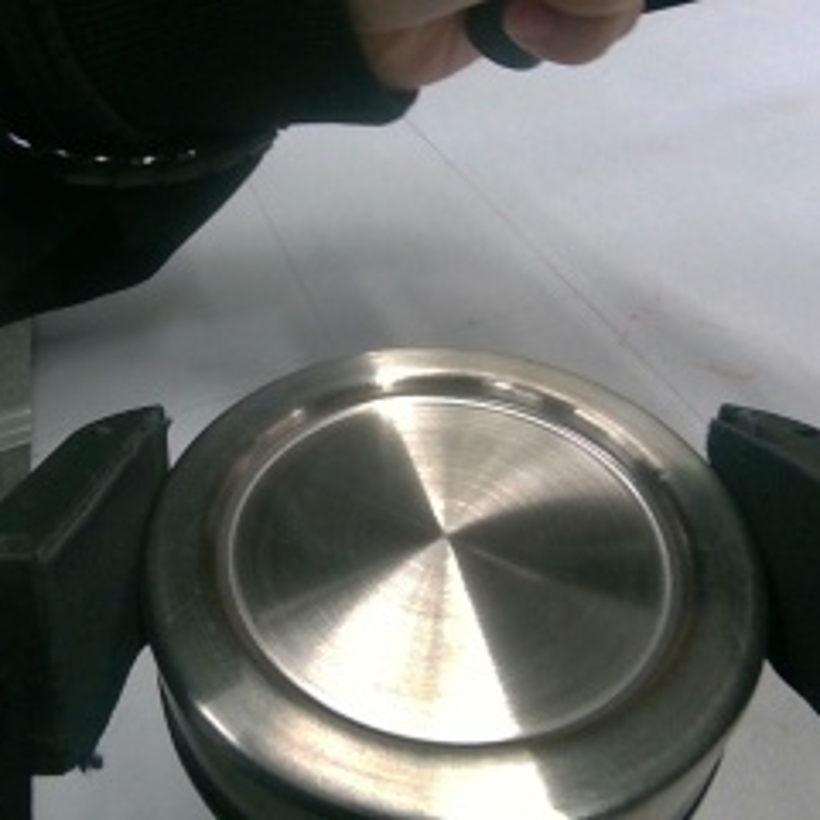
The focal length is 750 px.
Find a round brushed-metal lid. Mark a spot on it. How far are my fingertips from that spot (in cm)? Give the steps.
Where the fingertips would meet: pixel (429, 452), depth ≈ 11.2 cm
Round brushed-metal lid: pixel (456, 592), depth ≈ 7.8 cm
Ahead = object depth − fingertip depth = 7.8 − 11.2 = -3.4 cm
Right of the fingertips ≈ 0.0 cm
Down from the fingertips ≈ 1.3 cm
Straight-line distance = √(ahead² + right² + down²) = √((-3.4)² + 0.0² + 1.3²) = 3.6 cm
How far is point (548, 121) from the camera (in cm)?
38.3
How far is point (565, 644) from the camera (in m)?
0.074
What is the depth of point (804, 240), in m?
0.289
